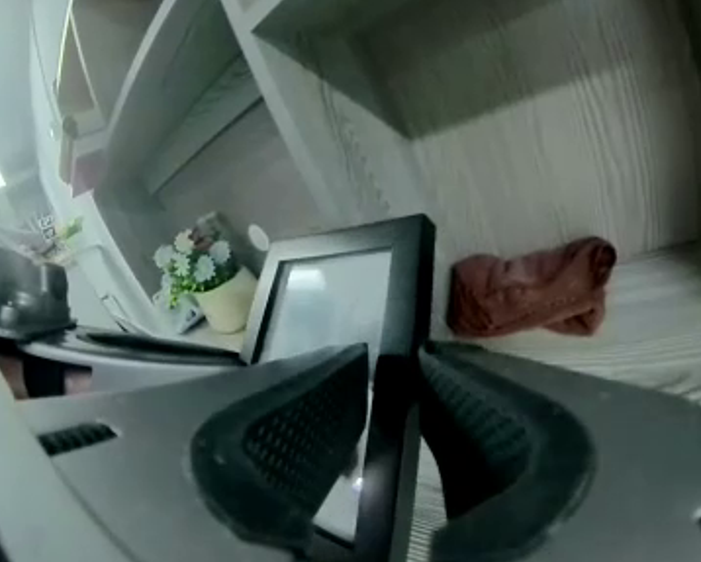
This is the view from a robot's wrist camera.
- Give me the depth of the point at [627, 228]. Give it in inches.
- 7.3 inches
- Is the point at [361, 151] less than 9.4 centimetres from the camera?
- no
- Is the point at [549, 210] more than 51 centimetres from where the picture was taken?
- no
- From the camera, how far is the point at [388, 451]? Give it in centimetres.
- 12.0 centimetres
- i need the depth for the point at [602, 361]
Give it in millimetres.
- 159 millimetres
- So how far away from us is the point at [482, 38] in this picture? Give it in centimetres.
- 15.7 centimetres
